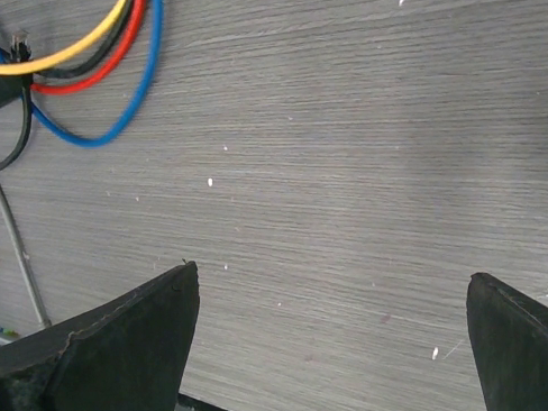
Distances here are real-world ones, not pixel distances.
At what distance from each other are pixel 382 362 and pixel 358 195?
0.354ft

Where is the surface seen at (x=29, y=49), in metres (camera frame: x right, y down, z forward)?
(-0.198, -0.127, 0.430)

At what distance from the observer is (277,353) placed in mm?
349

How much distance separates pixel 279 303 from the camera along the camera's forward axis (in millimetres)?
337

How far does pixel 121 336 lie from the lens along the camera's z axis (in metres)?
0.102

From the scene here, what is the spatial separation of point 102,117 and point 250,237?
0.518 ft

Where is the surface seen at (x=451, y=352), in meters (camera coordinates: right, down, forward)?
(0.103, 0.085, 0.268)

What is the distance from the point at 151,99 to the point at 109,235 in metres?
0.133

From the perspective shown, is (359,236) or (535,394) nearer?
(535,394)

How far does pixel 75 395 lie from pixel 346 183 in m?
0.217

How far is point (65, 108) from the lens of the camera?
1.381 ft

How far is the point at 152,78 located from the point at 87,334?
286 mm

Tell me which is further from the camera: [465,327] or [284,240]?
[284,240]

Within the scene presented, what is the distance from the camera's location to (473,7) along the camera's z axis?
221 millimetres

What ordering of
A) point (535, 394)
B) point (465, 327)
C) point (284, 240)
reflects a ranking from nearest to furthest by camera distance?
point (535, 394) → point (465, 327) → point (284, 240)

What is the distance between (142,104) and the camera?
14.49 inches

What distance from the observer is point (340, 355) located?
0.316 metres

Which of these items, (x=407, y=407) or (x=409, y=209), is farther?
(x=407, y=407)

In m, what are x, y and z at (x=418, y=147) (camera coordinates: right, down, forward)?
(0.077, -0.031, 0.253)

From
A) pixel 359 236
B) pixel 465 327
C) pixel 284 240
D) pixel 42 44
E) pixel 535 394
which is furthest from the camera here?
pixel 42 44

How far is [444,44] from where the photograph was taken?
23.2 cm

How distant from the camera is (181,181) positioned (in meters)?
0.363

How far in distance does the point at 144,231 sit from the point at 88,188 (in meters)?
0.069
